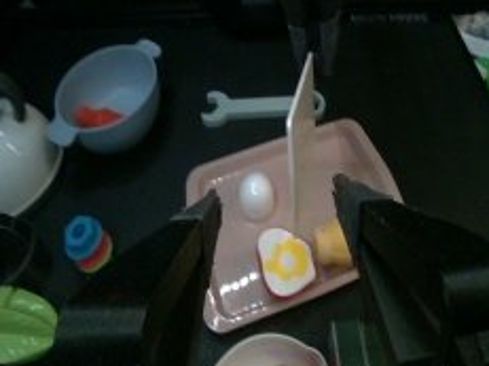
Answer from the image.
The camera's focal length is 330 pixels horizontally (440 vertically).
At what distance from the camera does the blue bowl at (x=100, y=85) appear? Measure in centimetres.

44.2 centimetres

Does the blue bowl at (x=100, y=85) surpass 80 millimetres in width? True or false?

true

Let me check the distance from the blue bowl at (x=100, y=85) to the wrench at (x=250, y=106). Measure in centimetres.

20.2 centimetres

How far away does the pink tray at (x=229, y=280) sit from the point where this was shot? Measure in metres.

0.332 metres

